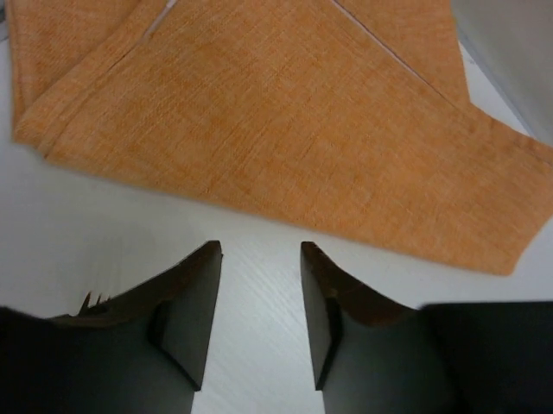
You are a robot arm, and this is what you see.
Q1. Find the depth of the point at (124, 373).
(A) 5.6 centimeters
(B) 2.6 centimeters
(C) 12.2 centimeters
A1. A

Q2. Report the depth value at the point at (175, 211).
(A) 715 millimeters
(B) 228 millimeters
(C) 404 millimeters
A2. B

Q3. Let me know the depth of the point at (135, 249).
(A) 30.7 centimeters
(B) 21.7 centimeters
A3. B

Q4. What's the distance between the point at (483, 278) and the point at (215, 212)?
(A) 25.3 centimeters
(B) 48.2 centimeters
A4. A

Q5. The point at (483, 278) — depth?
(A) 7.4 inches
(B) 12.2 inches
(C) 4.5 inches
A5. B

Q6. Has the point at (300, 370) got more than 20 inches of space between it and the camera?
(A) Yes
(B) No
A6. B

